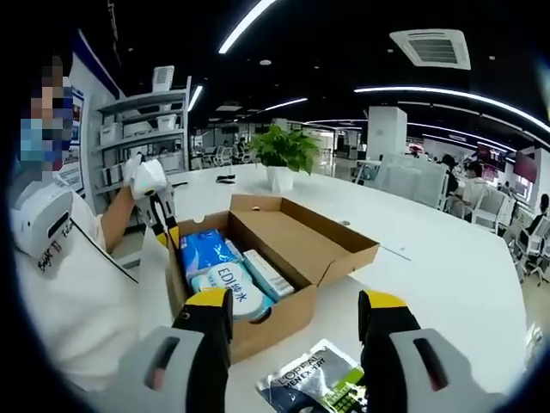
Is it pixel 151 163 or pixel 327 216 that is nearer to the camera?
pixel 151 163

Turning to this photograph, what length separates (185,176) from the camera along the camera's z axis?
1.348 m

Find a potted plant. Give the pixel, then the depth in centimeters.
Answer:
[283,156], 80.8 centimeters

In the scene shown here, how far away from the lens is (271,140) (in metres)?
0.815

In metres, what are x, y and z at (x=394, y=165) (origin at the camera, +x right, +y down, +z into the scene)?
(0.678, -0.286, 1.000)

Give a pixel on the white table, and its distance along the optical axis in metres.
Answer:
(438, 274), 0.305 metres

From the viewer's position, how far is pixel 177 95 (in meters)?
1.654

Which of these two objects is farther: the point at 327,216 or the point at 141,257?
the point at 327,216

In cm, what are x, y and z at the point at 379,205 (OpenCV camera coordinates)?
(41.5, -2.2, 76.4)

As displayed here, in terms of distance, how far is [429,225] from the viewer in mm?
557

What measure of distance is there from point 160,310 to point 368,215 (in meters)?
0.696

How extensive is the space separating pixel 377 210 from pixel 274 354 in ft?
2.220

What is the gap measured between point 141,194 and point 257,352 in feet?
1.045

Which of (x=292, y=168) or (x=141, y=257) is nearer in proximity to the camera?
(x=141, y=257)

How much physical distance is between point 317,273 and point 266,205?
0.288 metres

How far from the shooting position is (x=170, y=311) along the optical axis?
0.224 metres

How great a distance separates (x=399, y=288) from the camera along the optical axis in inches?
11.45

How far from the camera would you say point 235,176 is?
1.249 metres

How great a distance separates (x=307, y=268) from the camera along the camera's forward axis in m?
0.250
